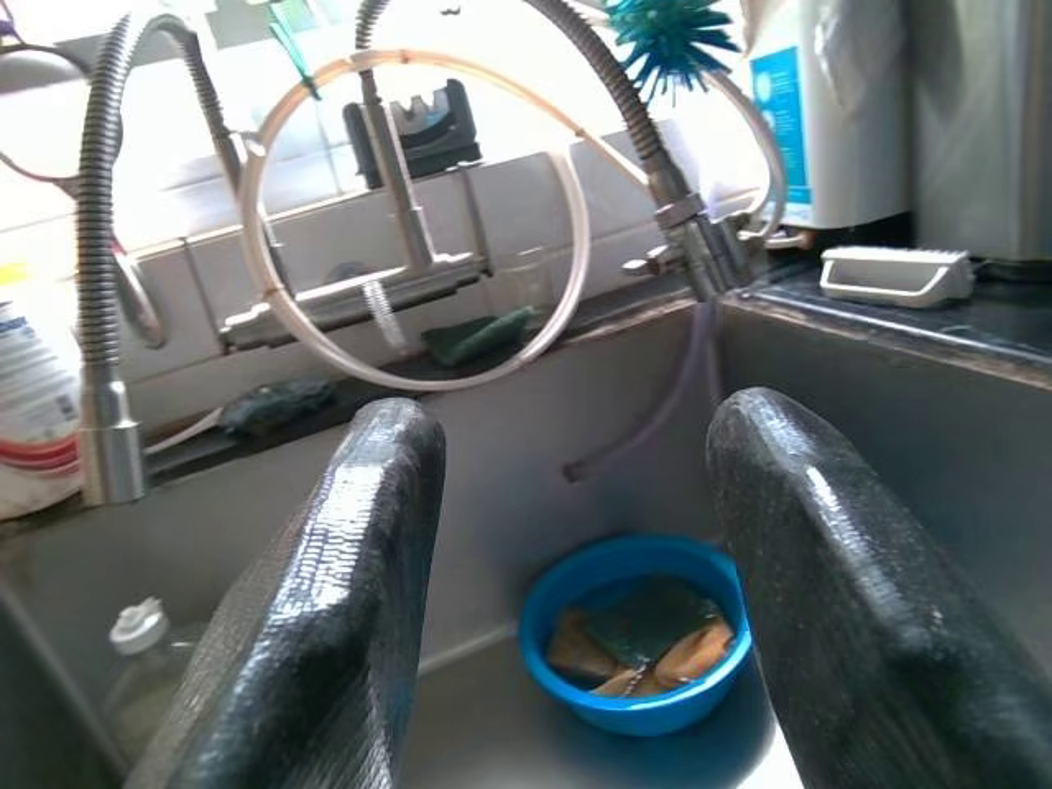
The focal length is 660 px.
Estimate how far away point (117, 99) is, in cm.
28.1
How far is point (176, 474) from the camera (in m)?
0.420
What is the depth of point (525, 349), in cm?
46.0
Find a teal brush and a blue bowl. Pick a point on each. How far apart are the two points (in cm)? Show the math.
Teal brush: at (669, 33), depth ≈ 32.6 cm
Blue bowl: at (615, 559), depth ≈ 50.9 cm
Offset across the image ≈ 30.9 cm
Depth offset = 50.9 - 32.6 = 18.3 cm
Distance = √(offset across the image² + depth offset²) = √(30.9² + 18.3²) = 35.9 cm
